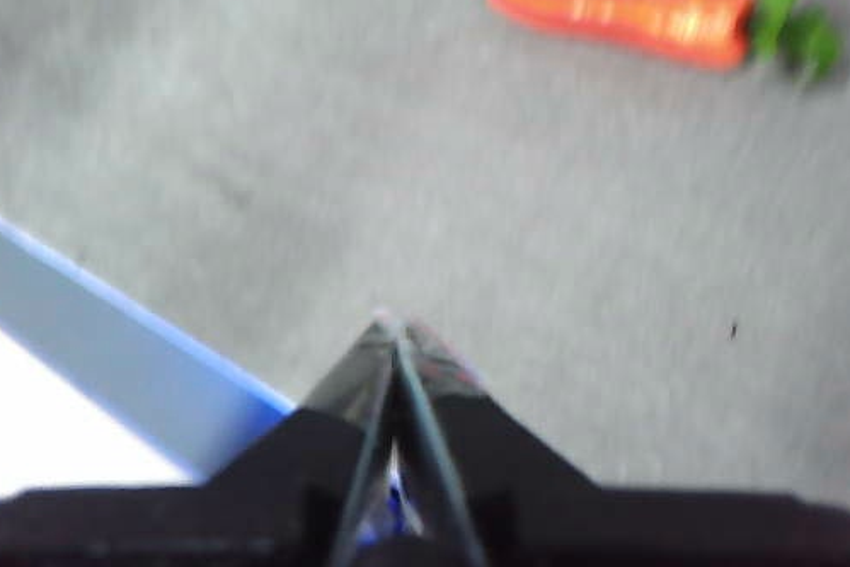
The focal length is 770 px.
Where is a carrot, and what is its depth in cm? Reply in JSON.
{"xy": [687, 19], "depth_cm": 37.0}
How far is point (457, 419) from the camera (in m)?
0.095
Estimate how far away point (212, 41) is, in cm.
49.1
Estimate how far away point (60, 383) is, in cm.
41.3
